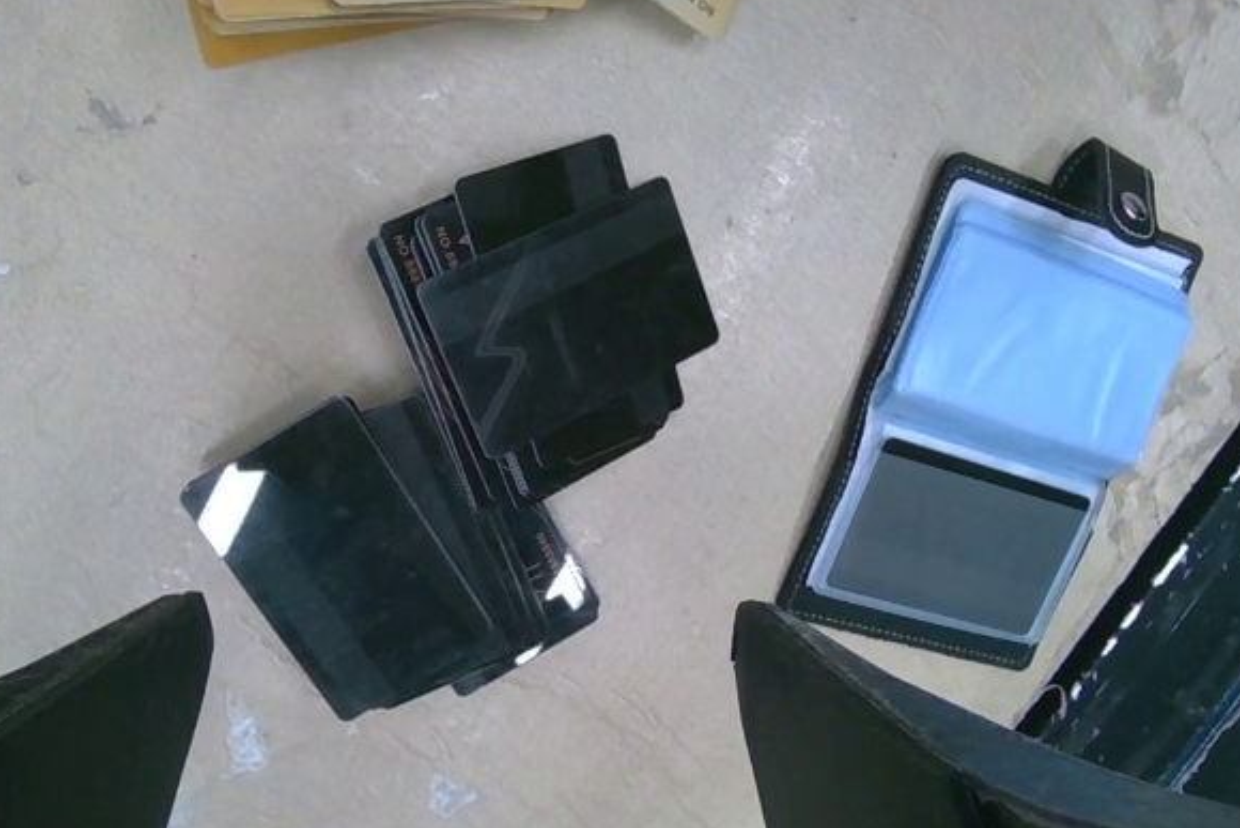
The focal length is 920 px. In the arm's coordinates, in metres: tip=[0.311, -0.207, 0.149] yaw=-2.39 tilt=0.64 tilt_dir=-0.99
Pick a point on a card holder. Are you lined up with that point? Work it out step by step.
Card holder: at (1033, 326)
Going straight down, the gripper lands at: (432, 463)
Gap right in the image ≈ 0.191 m
Gap up in the image ≈ 0.039 m
Image right, in the arm's axes = (cos(yaw), sin(yaw)) = (cos(-2.39), sin(-2.39)) = (-0.731, -0.683)
Image up, in the arm's axes = (-sin(yaw), cos(yaw)) = (0.683, -0.731)
Move = gap right * image right + gap up * image up = 0.191 * (-0.731, -0.683) + 0.039 * (0.683, -0.731) = (-0.113, -0.159) m
New position = tip + move = (0.311, -0.207) + (-0.113, -0.159) = (0.198, -0.366) m
Length of the move = sqrt((-0.113)^2 + (-0.159)^2) = 0.195 m
Lined up (within 0.02 m)? 0.195 >= 0.02, so no
